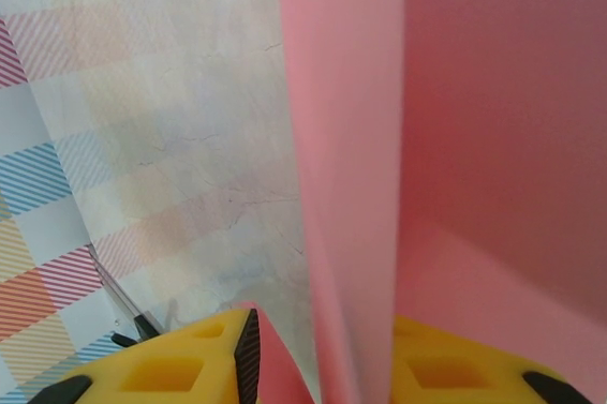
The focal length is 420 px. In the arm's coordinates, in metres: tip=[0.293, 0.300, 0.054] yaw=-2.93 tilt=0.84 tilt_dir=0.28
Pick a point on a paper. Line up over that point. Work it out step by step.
Paper: pixel (509, 168)
Where the gripper would land: (398, 258)
Offset right in the image ≈ 0.022 m
Offset up in the image ≈ 0.035 m
Image right, in the arm's axes = (cos(yaw), sin(yaw)) = (cos(-2.93), sin(-2.93)) = (-0.978, -0.210)
Image up, in the arm's axes = (-sin(yaw), cos(yaw)) = (0.210, -0.978)
Move = offset right * image right + offset up * image up = 0.022 * (-0.978, -0.210) + 0.035 * (0.210, -0.978) = (-0.014, -0.039) m
New position = tip + move = (0.293, 0.300) + (-0.014, -0.039) = (0.279, 0.261) m
Distance to move = sqrt((-0.014)^2 + (-0.039)^2) = 0.041 m
Lined up before moving (within 0.02 m)? 0.041 >= 0.02, so no
